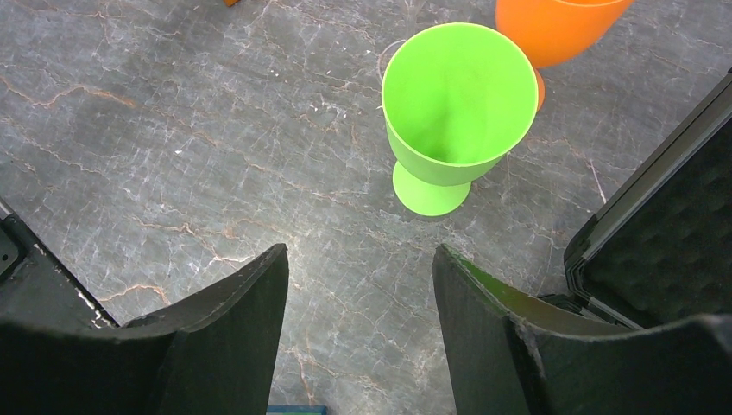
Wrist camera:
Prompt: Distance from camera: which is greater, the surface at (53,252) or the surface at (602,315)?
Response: surface at (53,252)

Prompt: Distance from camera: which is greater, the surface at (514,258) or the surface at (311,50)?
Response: surface at (311,50)

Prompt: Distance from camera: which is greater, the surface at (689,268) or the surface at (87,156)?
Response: surface at (87,156)

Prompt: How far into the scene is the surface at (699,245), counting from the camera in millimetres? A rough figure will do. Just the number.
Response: 247

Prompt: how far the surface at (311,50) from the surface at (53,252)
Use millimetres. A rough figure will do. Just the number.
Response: 339

